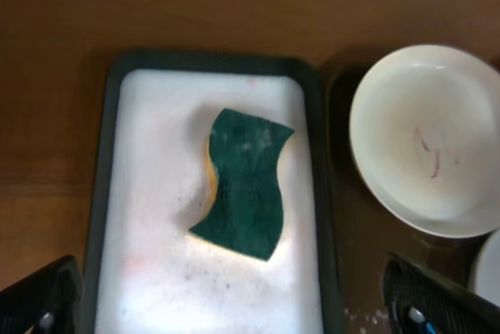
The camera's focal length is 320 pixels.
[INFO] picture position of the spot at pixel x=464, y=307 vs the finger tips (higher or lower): Lower
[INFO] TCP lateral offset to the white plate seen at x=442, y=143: Right: 8.3 inches
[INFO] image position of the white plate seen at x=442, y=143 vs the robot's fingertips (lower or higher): Higher
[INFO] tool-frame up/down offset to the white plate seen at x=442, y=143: Down: 2.1 inches
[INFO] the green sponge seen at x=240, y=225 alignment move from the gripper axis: Right: 0.2 inches / down: 3.3 inches
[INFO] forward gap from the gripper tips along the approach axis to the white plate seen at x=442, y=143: 8.7 inches
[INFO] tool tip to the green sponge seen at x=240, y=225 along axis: 5.1 inches
